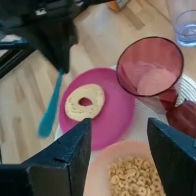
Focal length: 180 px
fingertips—the dark red fruit near x=189, y=121 distance in cm? No need to be exact.

21 centimeters.

